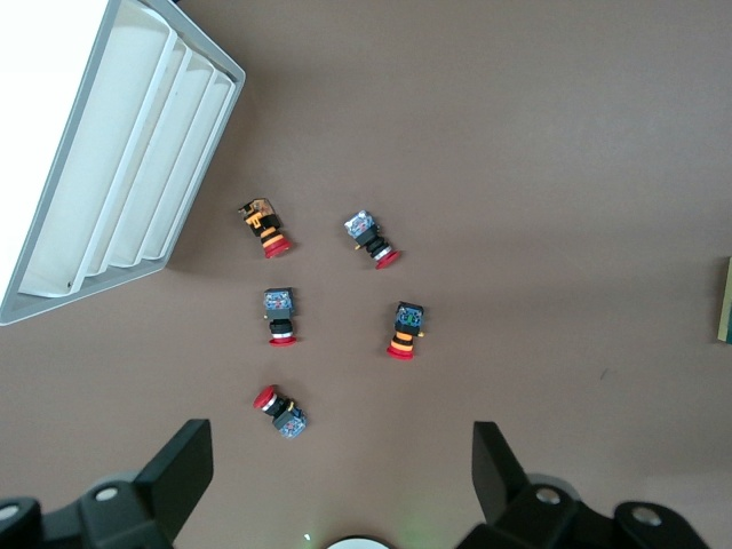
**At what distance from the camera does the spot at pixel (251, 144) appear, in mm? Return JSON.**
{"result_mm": 583}

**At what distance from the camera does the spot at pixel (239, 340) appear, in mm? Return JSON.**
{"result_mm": 632}

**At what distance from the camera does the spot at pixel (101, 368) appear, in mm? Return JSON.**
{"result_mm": 640}

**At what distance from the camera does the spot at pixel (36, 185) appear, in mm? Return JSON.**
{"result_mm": 313}

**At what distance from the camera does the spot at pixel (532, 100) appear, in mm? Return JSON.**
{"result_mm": 574}

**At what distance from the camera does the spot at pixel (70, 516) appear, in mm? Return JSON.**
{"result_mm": 103}

